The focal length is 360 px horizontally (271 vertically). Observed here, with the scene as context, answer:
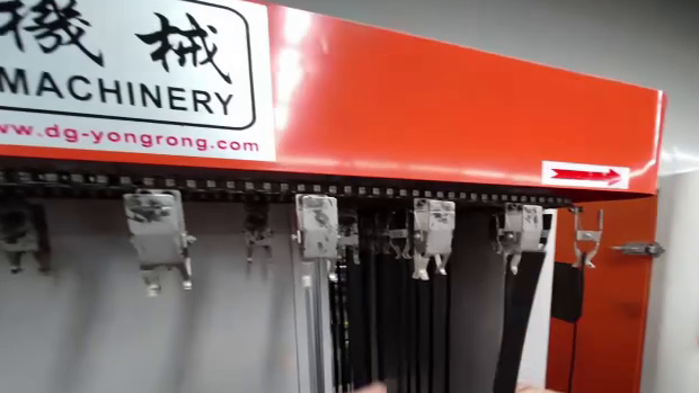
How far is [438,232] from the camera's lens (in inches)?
11.89

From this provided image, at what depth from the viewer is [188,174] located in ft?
0.970

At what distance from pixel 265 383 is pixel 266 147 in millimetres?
472

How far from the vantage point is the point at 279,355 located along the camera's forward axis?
519mm

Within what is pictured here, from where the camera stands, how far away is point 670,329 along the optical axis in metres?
0.773

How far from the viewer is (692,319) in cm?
76.1

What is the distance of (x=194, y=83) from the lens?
28.9 centimetres

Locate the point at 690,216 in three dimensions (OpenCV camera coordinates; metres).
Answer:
(0.874, 0.054, 0.805)

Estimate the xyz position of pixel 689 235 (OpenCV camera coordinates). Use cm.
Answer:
(87.7, 11.8, 79.9)

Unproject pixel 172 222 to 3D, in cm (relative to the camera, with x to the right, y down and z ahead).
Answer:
(-11.2, 2.5, 25.9)

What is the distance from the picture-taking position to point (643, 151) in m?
1.983

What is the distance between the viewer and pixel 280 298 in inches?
20.68

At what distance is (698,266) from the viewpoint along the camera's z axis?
77.9 centimetres
